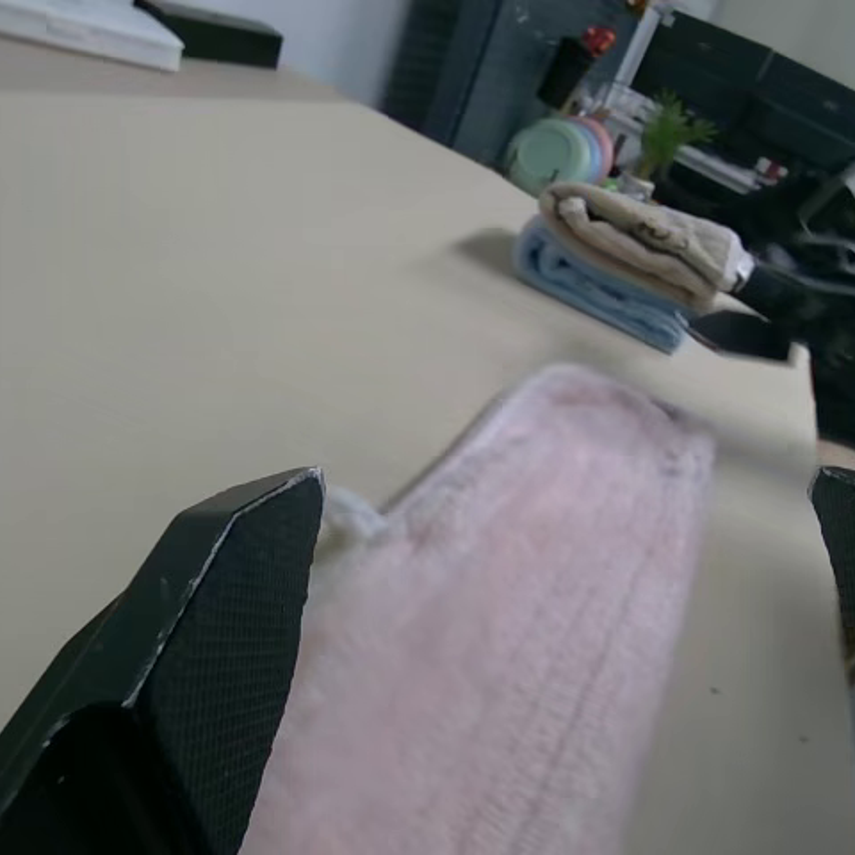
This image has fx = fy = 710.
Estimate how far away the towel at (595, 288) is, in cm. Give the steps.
Physical size ≈ 15.2 cm
Opposite edges: (516, 240), (680, 340)
Apparent size = √((680 - 516)² + (340 - 240)²) = 192 px
Depth = focal length × physical size / apparent size = 710 × 15.2 / 192 = 56.2 cm
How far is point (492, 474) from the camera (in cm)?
29.7
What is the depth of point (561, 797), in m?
0.194
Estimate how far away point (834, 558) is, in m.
0.095
